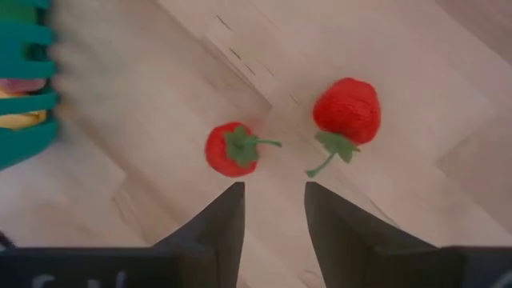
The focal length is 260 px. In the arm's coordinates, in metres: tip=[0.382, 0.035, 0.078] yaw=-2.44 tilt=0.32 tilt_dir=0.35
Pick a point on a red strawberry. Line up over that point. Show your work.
Red strawberry: at (232, 153)
Going straight down, the gripper lands at: (303, 142)
Error right in the picture: about -0.042 m
Error up in the picture: about -0.001 m
Picture right, in the arm's axes = (cos(yaw), sin(yaw)) = (cos(-2.44), sin(-2.44)) = (-0.764, -0.645)
Picture up, in the arm's axes = (-sin(yaw), cos(yaw)) = (0.645, -0.764)
Move = error right * picture right + error up * picture up = -0.042 * (-0.764, -0.645) + (-0.001) * (0.645, -0.764) = (0.031, 0.028) m
Goal = tip + move = (0.382, 0.035) + (0.031, 0.028) = (0.413, 0.063) m
Distance to move = sqrt(0.031^2 + 0.028^2) = 0.042 m
Lined up to begin with (within 0.02 m)? 0.042 >= 0.02, so no
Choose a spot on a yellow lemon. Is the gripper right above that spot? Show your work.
Yellow lemon: at (14, 121)
Going straight down, the gripper lands at: (303, 142)
Error right in the picture: about -0.239 m
Error up in the picture: about 0.010 m
Picture right, in the arm's axes = (cos(yaw), sin(yaw)) = (cos(-2.44), sin(-2.44)) = (-0.764, -0.645)
Picture up, in the arm's axes = (-sin(yaw), cos(yaw)) = (0.645, -0.764)
Move = error right * picture right + error up * picture up = -0.239 * (-0.764, -0.645) + 0.010 * (0.645, -0.764) = (0.189, 0.147) m
Goal = tip + move = (0.382, 0.035) + (0.189, 0.147) = (0.571, 0.182) m
Distance to move = sqrt(0.189^2 + 0.147^2) = 0.239 m
Lined up (within 0.02 m)? 0.239 >= 0.02, so no
